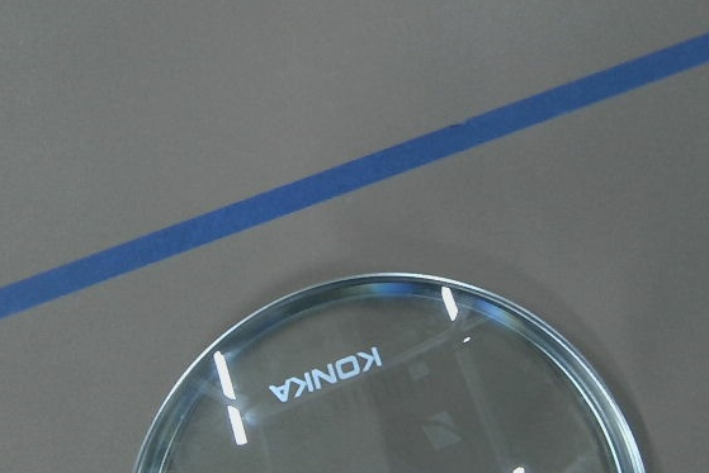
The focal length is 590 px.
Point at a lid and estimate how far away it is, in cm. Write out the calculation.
Location: (403, 419)
Opposite edges: (156, 419), (623, 419)
Size in pixels = 623 − 156 = 467 px
Real size ≈ 16.0 cm
Depth = focal length × real size ÷ size in pixels = 590 × 16.0 ÷ 467 = 20.2 cm
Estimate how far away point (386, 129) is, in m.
0.210
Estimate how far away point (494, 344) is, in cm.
20.8
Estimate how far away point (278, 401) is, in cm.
20.4
